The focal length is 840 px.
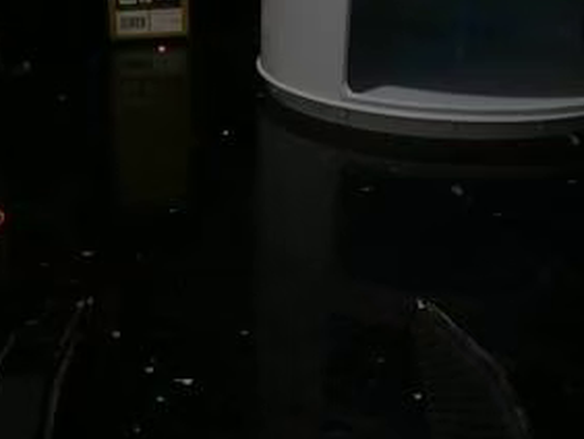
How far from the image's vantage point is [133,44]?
2.154ft

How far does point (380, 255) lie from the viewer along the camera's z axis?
0.340 metres

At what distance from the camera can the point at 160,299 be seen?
0.302m

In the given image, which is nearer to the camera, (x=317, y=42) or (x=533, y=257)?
(x=533, y=257)

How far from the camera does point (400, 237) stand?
0.357m

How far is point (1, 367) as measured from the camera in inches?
3.41

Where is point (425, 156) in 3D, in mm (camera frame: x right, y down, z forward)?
(68, -33, 445)

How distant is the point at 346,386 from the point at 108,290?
0.327 ft

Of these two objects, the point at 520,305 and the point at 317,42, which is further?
the point at 317,42

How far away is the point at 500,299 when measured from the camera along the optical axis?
1.019 feet

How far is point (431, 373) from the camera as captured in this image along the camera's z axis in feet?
0.354

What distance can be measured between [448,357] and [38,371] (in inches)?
1.91

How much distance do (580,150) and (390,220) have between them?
143 millimetres

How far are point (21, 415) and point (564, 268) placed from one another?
0.937 ft

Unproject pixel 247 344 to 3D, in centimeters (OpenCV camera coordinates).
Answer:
(-1.5, 4.1, 27.7)

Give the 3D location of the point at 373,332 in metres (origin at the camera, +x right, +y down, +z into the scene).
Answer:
(0.027, 0.038, 0.287)

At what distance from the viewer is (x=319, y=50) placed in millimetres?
474

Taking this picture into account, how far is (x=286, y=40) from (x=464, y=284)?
228 millimetres

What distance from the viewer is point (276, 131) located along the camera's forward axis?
476 mm

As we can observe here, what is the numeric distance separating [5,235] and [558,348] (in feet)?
0.707
